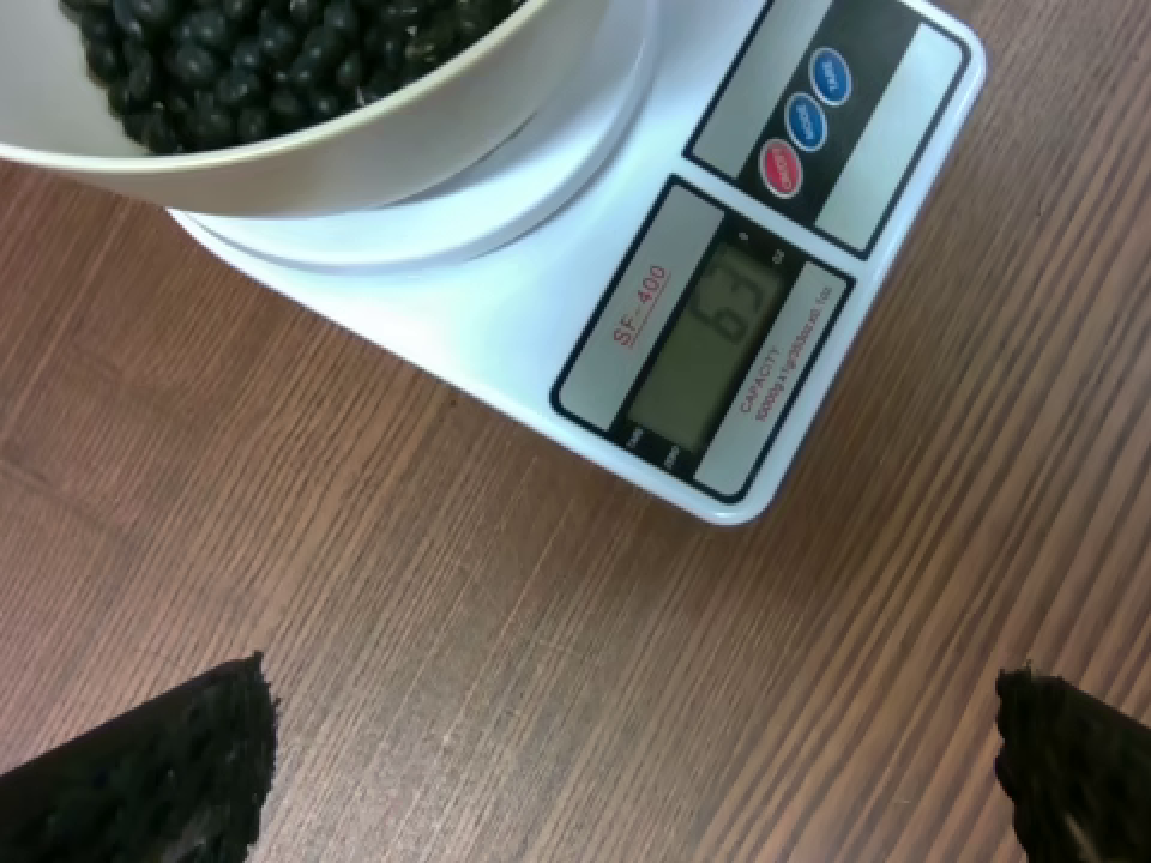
- true width of the display at [682, 399]: 2.1 centimetres
- the display at [682, 399] estimated length: 5.2 centimetres
